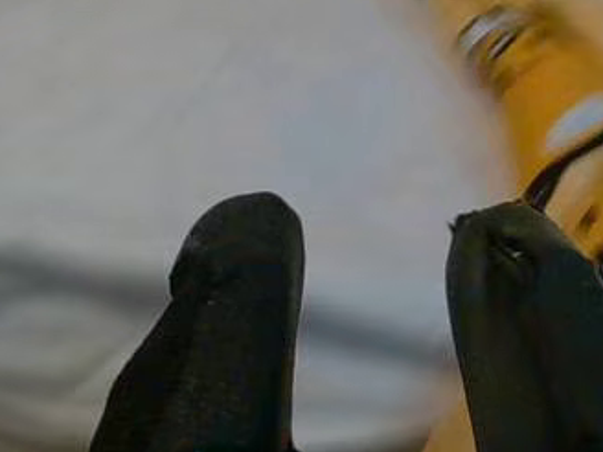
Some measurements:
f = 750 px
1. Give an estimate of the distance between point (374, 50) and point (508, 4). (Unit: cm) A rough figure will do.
Estimated: 10 centimeters.
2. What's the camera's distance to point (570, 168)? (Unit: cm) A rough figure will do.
It's 33 centimeters away.
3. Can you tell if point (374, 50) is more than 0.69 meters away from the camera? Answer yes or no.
No.
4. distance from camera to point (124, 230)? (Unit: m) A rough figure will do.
It's 0.40 meters away.
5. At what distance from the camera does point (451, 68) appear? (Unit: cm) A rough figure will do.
I'd estimate 46 centimeters.
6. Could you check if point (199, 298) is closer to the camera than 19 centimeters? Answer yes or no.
Yes.
